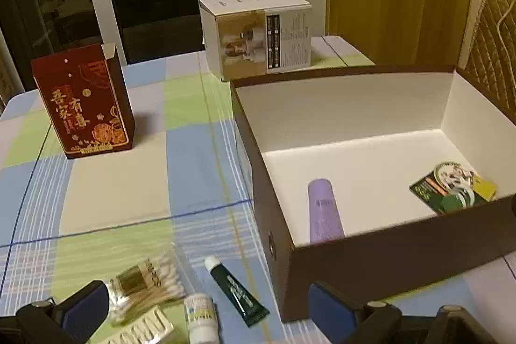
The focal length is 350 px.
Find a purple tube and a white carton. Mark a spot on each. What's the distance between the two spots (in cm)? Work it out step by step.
Purple tube: pixel (324, 209), depth: about 35.7 cm
White carton: pixel (257, 32), depth: about 55.5 cm
Difference in the image plane: about 30.7 cm
Depth difference = 55.5 - 35.7 = 19.8 cm
Total distance = sqrt(difference in the image plane^2 + depth difference^2) = sqrt(30.7^2 + 19.8^2) = 36.5 cm
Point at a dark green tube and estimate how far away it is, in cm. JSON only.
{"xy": [238, 293], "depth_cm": 31.9}
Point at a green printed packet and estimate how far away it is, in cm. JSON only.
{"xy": [453, 188], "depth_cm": 37.4}
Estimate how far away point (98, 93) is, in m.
0.433
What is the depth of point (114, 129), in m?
0.476
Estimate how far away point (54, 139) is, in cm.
55.4
